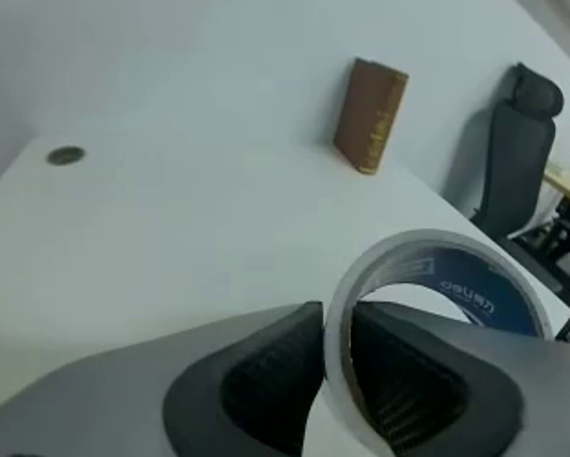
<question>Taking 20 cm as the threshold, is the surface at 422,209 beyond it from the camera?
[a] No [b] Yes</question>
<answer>b</answer>
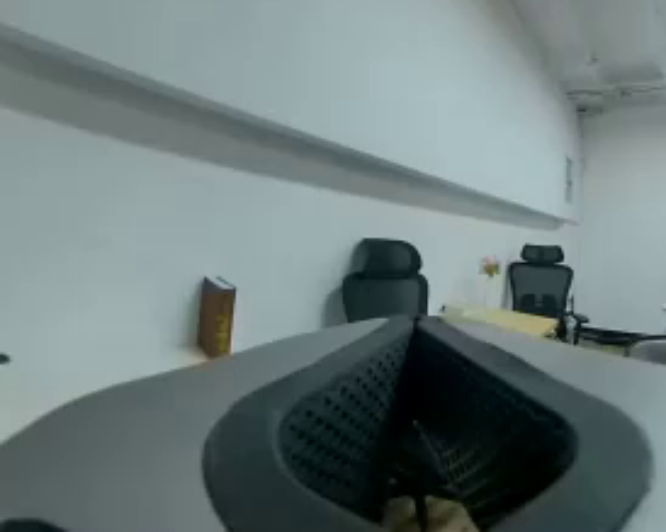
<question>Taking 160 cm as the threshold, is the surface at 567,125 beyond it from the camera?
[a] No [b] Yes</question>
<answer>b</answer>
